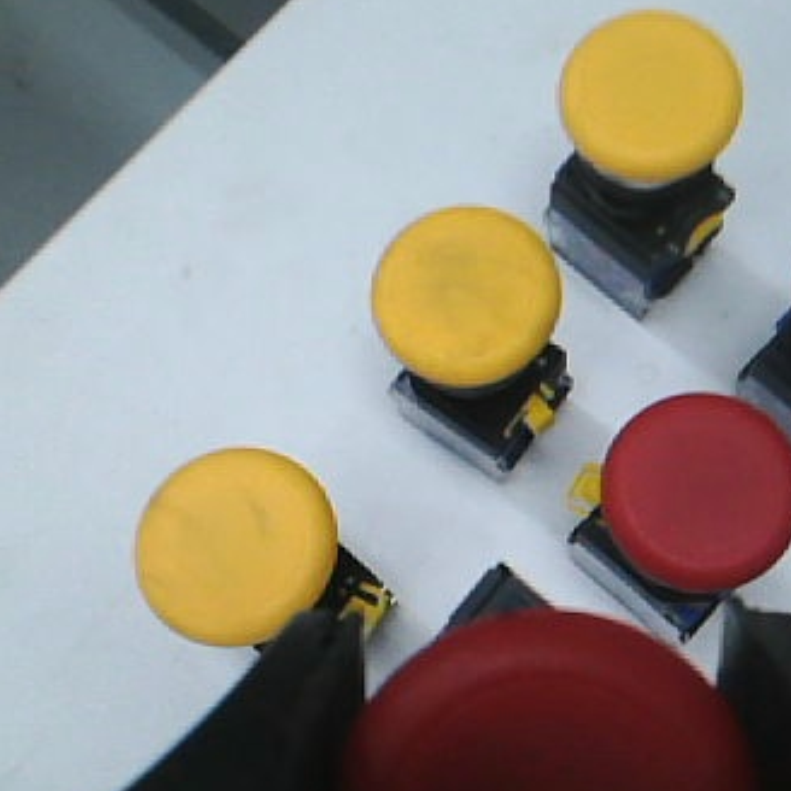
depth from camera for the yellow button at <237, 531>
8.8 in

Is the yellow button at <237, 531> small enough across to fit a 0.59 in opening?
no

